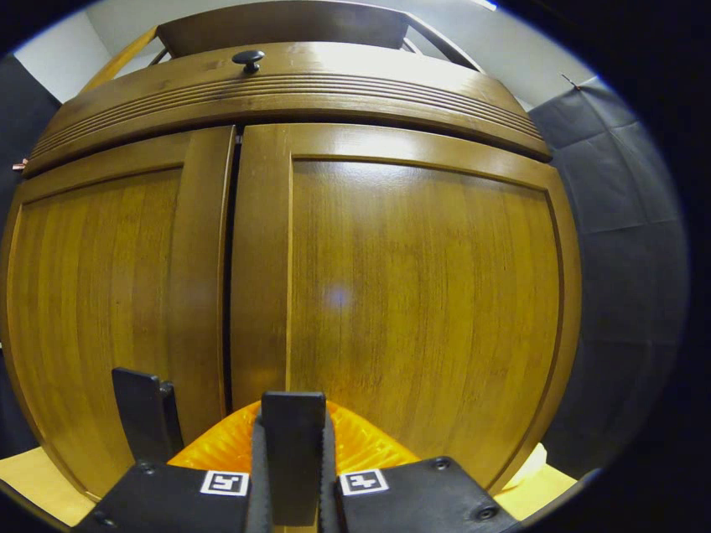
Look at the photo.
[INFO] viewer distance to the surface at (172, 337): 12.6 cm
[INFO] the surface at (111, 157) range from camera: 12.7 cm
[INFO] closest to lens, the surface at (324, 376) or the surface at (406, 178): the surface at (324, 376)
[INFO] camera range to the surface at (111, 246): 12.4 cm
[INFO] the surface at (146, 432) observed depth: 8.5 cm
